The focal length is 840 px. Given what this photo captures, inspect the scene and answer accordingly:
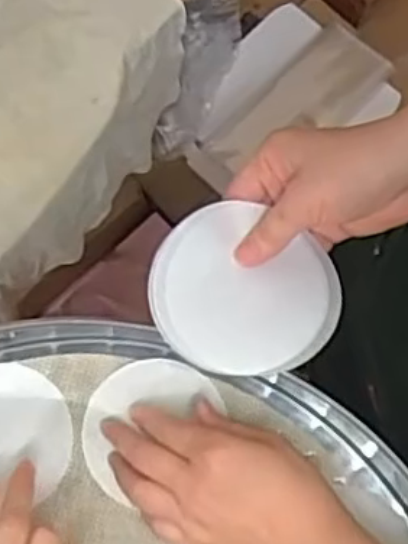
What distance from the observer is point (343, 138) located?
44.5 centimetres

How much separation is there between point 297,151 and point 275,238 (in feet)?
0.16

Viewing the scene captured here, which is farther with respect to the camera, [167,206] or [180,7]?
[167,206]

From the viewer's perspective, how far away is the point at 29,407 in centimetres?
58.5

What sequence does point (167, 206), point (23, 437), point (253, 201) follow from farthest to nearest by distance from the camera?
point (167, 206)
point (23, 437)
point (253, 201)

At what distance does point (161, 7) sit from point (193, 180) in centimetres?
34.2

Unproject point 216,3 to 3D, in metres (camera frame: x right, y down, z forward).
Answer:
(0.017, -0.379, 1.159)

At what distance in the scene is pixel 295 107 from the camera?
4.098 feet

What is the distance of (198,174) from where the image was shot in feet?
3.98

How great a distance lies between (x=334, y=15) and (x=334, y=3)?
0.02m

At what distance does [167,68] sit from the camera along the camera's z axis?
991mm

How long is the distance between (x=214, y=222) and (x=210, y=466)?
0.14 metres

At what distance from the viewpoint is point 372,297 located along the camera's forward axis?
23.40 inches

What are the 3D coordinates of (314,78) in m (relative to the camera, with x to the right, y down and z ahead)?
(0.167, -0.292, 1.246)

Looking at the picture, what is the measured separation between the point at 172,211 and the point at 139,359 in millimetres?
652

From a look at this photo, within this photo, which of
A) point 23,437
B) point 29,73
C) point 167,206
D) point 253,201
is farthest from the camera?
point 167,206

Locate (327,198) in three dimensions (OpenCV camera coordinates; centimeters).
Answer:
(6.5, -3.9, 43.6)

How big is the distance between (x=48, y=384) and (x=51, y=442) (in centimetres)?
3.8

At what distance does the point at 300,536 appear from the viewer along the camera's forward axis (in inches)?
18.69

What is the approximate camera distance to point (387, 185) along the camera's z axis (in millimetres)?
436

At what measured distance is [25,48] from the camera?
89.3 centimetres

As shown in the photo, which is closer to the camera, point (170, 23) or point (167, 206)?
point (170, 23)
